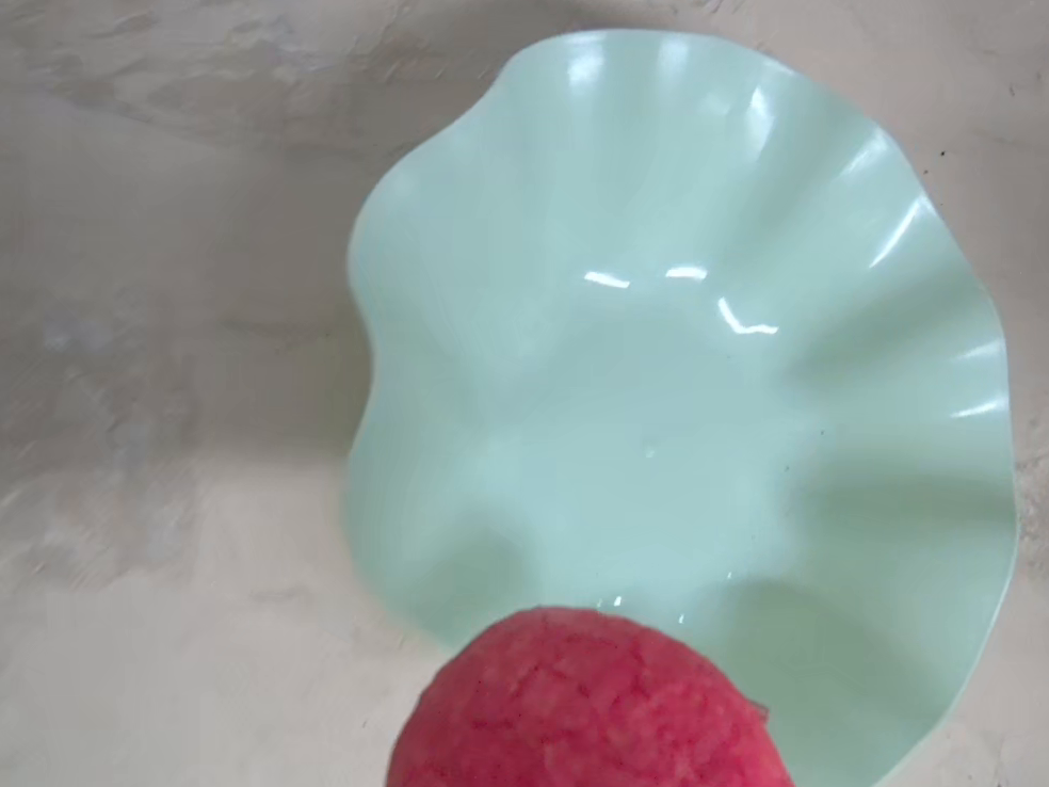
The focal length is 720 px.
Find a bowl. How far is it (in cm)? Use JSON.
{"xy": [684, 421], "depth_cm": 27.4}
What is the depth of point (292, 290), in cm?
23.3
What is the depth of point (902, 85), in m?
0.34
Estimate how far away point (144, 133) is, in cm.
22.3
